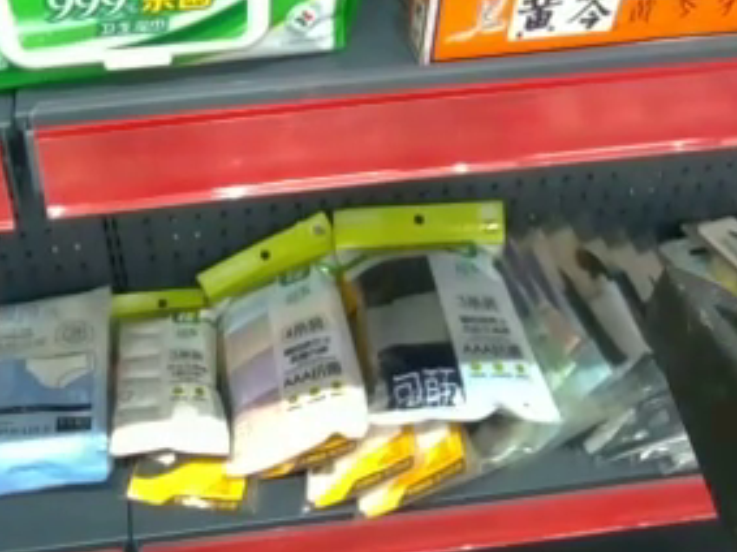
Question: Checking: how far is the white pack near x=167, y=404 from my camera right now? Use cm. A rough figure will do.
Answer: 71 cm

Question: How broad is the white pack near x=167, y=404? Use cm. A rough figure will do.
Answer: 9 cm

